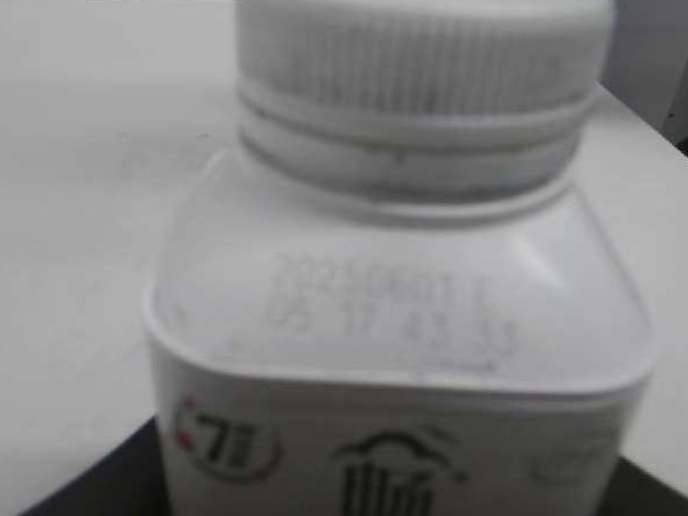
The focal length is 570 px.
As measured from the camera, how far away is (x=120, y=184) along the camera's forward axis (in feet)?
0.868

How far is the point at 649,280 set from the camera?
8.79 inches

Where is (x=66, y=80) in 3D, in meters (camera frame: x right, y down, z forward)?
(-0.183, -0.117, 0.374)

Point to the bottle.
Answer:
(402, 365)

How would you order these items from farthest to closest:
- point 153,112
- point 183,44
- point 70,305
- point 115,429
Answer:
point 183,44 → point 153,112 → point 70,305 → point 115,429

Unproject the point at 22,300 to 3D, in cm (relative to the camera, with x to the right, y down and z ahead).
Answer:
(-10.9, 1.4, 19.4)

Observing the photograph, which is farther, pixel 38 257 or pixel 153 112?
pixel 153 112

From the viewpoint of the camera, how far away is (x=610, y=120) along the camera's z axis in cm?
36.3

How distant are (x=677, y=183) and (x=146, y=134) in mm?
281

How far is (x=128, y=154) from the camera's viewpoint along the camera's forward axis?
0.954 feet

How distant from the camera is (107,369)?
0.171 metres

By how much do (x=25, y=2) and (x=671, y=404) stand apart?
23.89 inches

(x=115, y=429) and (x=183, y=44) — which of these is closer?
(x=115, y=429)

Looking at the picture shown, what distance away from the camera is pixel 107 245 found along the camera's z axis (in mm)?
223

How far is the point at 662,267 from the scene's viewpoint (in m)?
0.230

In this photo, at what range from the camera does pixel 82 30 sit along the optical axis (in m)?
0.467

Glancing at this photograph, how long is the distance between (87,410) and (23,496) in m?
0.026

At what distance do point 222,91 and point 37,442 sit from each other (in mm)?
272
